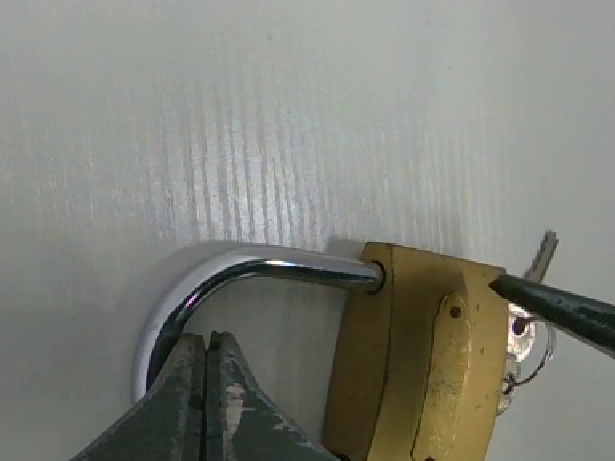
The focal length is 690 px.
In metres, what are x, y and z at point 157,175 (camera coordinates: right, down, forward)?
(-0.032, -0.012, 0.143)

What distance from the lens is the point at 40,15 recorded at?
4.91 inches

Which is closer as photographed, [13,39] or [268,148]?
[13,39]

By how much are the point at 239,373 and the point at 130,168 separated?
0.163ft

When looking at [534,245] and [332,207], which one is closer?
[332,207]

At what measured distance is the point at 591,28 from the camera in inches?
9.79

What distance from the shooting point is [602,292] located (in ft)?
0.881

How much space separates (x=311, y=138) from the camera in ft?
0.559

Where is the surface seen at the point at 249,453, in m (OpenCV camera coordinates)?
(-0.007, 0.027, 0.082)

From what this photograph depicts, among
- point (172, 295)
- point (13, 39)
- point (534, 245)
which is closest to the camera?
point (13, 39)

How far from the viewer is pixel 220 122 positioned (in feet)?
0.500

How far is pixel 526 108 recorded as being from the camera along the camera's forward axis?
228 millimetres

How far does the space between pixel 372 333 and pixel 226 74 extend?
0.072 m

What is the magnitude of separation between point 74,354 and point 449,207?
11.8 cm

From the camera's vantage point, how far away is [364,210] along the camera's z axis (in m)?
0.184

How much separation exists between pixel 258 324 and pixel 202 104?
2.07 inches

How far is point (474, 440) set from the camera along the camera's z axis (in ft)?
0.613

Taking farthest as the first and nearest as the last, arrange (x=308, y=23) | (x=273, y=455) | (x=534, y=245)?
1. (x=534, y=245)
2. (x=308, y=23)
3. (x=273, y=455)

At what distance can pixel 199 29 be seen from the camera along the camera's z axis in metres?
0.148

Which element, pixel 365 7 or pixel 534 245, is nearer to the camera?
pixel 365 7

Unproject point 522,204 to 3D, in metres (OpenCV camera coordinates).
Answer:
(0.067, -0.008, 0.231)

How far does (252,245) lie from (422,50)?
0.076 m

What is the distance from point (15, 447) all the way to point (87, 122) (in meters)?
0.065
